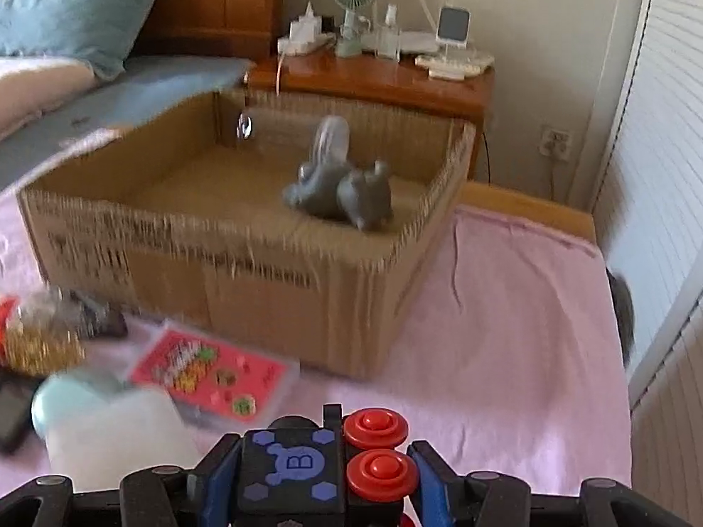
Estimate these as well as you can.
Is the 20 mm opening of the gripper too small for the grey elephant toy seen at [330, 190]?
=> Yes.
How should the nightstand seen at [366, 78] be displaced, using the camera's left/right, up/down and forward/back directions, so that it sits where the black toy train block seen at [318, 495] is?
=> Left 74 mm; down 519 mm; back 828 mm.
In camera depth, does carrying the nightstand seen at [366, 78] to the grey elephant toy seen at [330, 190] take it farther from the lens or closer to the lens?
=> Closer.
